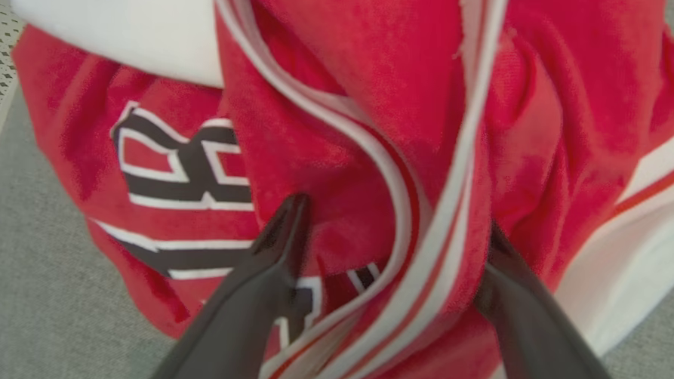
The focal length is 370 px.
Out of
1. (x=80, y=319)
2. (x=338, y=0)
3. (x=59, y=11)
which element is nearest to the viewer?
(x=338, y=0)

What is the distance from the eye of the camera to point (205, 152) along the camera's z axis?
0.342ft

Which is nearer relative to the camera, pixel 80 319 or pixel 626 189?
pixel 626 189

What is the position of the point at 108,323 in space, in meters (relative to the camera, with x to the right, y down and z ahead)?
(-0.087, 0.051, 0.147)

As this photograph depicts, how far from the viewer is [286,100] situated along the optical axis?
91 millimetres

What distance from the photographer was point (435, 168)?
8.1 cm

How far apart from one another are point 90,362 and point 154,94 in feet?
0.36

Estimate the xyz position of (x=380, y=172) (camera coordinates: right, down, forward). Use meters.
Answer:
(0.011, -0.004, 0.091)

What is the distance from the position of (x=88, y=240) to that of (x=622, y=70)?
186 millimetres

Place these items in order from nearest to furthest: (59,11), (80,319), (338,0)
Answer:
(338,0) → (59,11) → (80,319)

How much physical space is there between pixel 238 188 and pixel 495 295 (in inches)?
2.83

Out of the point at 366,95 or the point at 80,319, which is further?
the point at 80,319

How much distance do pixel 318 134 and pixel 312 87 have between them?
0.44 inches

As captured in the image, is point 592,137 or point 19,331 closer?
point 592,137

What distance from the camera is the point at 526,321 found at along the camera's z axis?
0.07 metres

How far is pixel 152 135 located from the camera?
10.7cm

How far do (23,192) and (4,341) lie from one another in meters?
0.06

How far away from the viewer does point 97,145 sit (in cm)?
11.4

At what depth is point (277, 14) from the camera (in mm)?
84

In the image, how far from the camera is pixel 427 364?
9.4 centimetres

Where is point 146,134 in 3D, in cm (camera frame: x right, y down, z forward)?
(-5.3, -1.5, 10.7)

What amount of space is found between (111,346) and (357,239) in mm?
114

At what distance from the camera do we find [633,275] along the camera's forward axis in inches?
3.93
